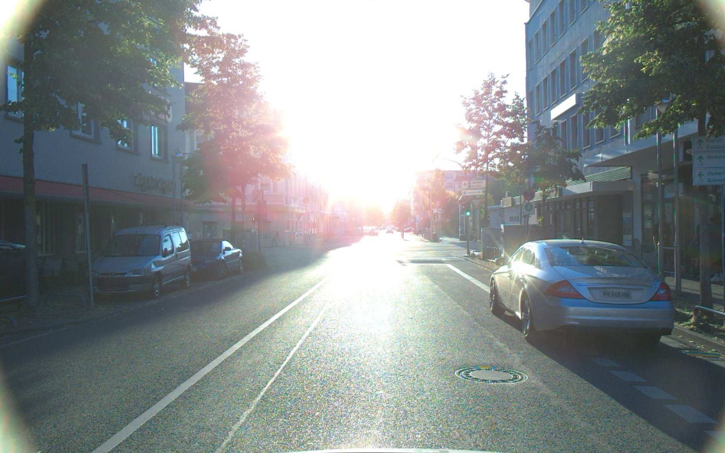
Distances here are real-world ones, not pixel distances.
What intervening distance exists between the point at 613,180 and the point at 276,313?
16780 millimetres

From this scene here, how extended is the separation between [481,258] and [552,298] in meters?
22.5

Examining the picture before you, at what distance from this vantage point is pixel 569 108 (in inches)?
1226

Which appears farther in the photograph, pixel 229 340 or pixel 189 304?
pixel 189 304

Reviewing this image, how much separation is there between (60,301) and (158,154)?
15.1 metres

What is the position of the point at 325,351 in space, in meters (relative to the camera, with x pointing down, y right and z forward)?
(1.52, -0.53, 7.57)

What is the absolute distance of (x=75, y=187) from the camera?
19.5m

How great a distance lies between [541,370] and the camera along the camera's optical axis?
6.83 meters

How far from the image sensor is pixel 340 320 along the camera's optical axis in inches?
397

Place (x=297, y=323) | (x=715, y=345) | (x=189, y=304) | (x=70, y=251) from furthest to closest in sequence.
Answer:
(x=70, y=251), (x=189, y=304), (x=297, y=323), (x=715, y=345)

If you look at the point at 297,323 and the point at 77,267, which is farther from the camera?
the point at 77,267

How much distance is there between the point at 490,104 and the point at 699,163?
2288cm

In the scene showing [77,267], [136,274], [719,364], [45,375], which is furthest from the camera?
[77,267]

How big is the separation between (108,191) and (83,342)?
1446 cm

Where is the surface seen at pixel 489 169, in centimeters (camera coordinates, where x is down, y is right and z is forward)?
(-259, 619, 3115)

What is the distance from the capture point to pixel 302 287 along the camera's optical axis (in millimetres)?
16672

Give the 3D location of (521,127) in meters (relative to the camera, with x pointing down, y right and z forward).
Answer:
(-4.80, 8.12, 32.30)

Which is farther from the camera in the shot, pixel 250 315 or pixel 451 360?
pixel 250 315

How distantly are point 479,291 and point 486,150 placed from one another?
16369 mm

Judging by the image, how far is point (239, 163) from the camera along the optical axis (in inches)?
1077

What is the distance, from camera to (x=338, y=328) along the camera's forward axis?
31.0 ft

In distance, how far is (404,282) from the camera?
17.6 metres

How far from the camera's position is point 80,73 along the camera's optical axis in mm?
10590
